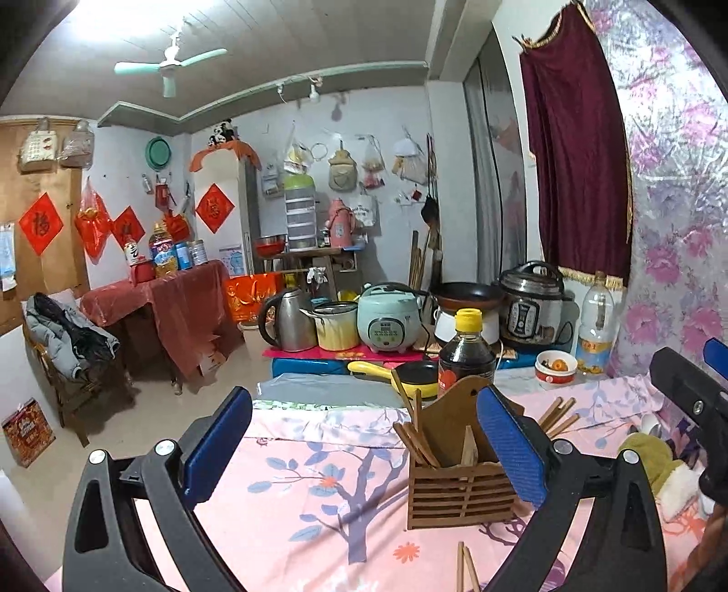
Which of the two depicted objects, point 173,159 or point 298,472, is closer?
point 298,472

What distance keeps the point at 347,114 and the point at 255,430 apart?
2.497 m

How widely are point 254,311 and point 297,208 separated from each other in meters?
0.838

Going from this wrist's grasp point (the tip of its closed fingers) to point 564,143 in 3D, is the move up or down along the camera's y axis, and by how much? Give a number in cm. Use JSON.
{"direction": "up", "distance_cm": 63.2}

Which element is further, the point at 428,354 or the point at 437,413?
the point at 428,354

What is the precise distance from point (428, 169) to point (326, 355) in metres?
1.864

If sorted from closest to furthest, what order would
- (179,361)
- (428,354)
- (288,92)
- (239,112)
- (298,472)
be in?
1. (298,472)
2. (428,354)
3. (179,361)
4. (288,92)
5. (239,112)

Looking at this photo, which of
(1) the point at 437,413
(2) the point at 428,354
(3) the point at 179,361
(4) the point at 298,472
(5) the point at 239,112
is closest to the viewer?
(1) the point at 437,413

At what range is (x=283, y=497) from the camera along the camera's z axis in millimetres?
338

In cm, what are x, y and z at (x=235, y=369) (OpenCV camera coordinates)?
(-94.0, 42.4, 184.5)

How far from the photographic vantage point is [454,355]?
1.062ft

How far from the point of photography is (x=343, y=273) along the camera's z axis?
2203 millimetres

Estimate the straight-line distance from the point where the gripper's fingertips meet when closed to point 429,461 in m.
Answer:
0.187

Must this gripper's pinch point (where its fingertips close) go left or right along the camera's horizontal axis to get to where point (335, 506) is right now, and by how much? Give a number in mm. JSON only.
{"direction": "left", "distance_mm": 42}

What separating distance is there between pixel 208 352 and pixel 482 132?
2.723 m

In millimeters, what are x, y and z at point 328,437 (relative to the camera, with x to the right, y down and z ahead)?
(-70, 242, 491)

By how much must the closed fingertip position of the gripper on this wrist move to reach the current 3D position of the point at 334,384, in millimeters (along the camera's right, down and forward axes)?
(-86, 172, 631)

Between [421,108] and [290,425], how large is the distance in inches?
98.37

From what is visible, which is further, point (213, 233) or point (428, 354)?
point (213, 233)

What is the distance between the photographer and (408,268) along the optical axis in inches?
95.12

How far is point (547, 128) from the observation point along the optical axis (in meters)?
0.743

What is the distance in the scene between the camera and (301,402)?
2.161 ft

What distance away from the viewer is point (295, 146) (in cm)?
215.2

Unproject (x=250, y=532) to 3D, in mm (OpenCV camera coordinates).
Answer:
(-154, 296, 262)

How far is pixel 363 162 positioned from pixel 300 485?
2.353 m

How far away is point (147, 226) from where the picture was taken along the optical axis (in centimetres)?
197.4

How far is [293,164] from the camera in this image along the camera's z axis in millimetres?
2183
